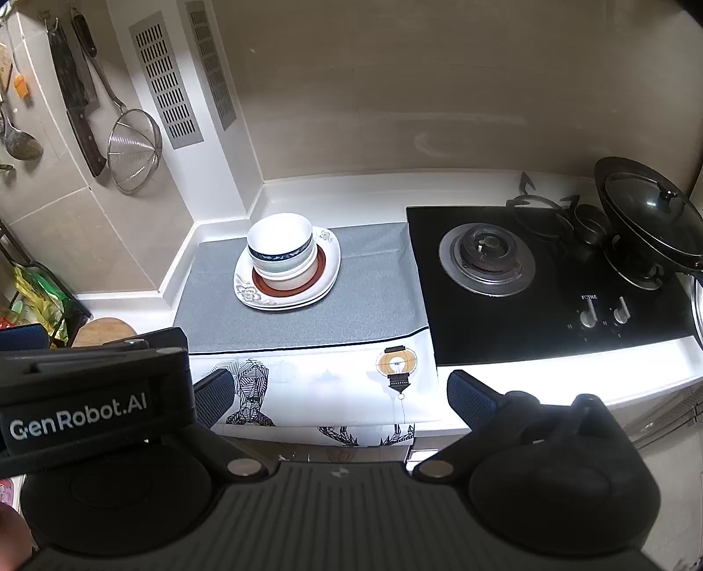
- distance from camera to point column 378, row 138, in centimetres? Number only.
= 69.7
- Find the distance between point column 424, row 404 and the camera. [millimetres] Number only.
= 446
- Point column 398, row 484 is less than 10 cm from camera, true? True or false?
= True
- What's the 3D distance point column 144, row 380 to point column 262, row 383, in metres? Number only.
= 0.455
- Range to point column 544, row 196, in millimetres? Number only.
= 696
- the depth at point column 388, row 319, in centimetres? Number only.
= 54.7
